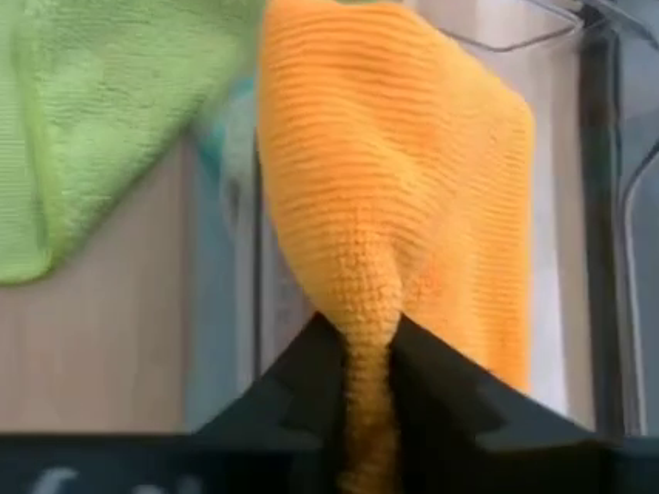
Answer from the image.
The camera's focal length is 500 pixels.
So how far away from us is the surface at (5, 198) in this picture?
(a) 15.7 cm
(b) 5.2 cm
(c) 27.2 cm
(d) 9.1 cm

a

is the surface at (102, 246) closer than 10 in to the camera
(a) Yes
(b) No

a

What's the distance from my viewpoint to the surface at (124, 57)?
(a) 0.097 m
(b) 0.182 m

b

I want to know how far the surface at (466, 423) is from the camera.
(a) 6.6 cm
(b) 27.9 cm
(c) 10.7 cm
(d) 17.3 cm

a

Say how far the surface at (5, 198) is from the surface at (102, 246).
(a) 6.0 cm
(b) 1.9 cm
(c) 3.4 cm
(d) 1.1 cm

c

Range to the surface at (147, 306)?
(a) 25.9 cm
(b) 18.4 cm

b

